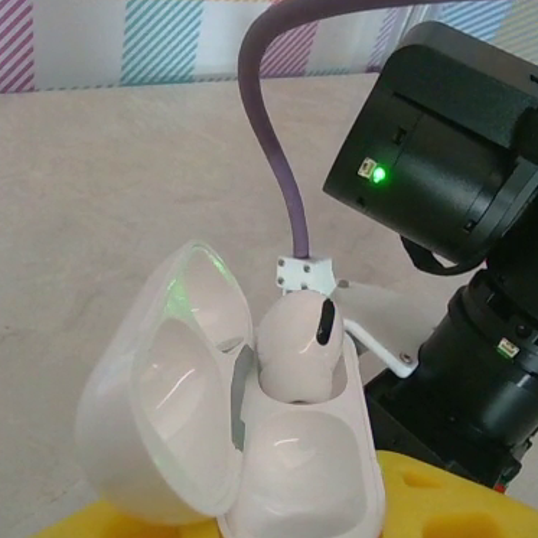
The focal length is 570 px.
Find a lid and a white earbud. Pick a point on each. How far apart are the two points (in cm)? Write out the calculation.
Lid: at (183, 416), depth ≈ 7.1 cm
White earbud: at (299, 336), depth ≈ 9.4 cm
Offset across the image ≈ 1.6 cm
Depth offset = 9.4 - 7.1 = 2.3 cm
Total distance = √(offset across the image² + depth offset²) = √(1.6² + 2.3²) = 2.8 cm
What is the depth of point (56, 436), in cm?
28.8
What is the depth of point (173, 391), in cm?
7.3
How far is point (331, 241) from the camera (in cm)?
47.9
